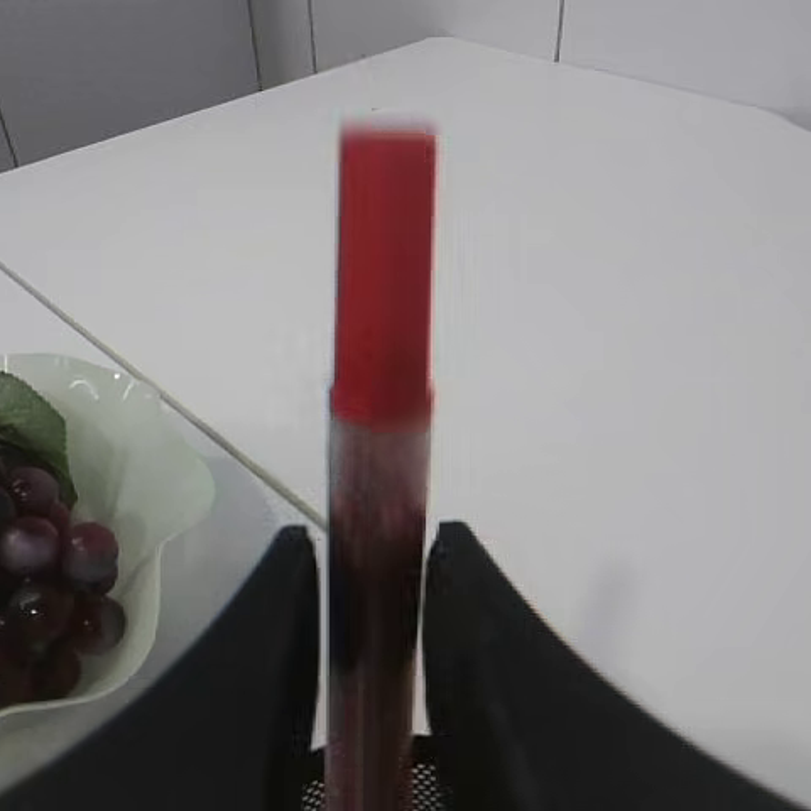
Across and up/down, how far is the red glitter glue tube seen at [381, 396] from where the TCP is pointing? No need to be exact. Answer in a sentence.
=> The sideways and vertical offset from the gripper's axis to the red glitter glue tube is 0 cm right and 3 cm up.
